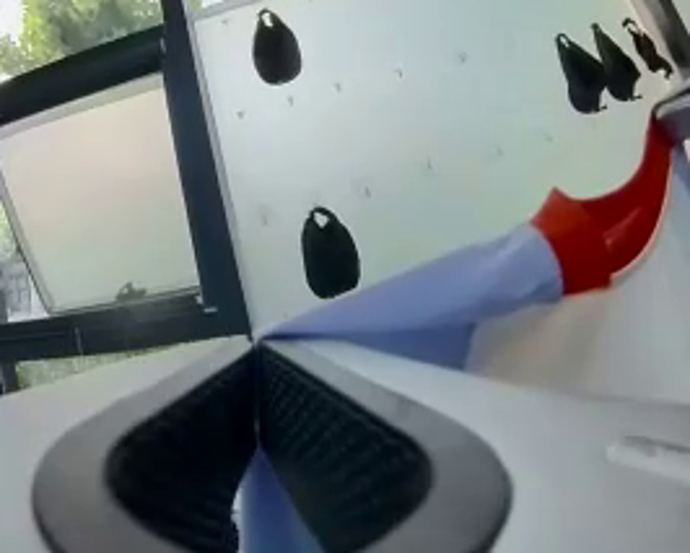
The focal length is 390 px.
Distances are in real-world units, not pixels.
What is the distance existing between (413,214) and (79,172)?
108.6 centimetres

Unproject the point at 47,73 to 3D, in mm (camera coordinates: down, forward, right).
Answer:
(-614, 916, -962)

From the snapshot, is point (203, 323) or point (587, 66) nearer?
point (203, 323)

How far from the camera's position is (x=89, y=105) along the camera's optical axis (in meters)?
1.034

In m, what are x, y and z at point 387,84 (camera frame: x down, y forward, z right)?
(-0.554, 1.084, 0.147)

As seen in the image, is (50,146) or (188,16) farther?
(50,146)

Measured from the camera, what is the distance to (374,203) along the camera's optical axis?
111.2 centimetres

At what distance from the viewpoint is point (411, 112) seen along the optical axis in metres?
1.098

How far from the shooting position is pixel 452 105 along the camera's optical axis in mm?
1107

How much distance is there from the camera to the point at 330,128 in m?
1.081

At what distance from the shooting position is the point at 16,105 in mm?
919

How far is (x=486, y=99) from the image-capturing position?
43.92 inches

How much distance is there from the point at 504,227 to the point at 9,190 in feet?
5.452

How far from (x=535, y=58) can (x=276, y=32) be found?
0.846 metres

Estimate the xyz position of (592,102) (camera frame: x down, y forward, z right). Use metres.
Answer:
(-0.495, 1.144, 0.831)

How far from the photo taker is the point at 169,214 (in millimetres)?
1131

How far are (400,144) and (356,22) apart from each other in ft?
1.365

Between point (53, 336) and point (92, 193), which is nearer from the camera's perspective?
point (53, 336)

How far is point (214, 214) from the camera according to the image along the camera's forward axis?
0.982 metres

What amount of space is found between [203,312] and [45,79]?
933 millimetres

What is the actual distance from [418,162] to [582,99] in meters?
0.602
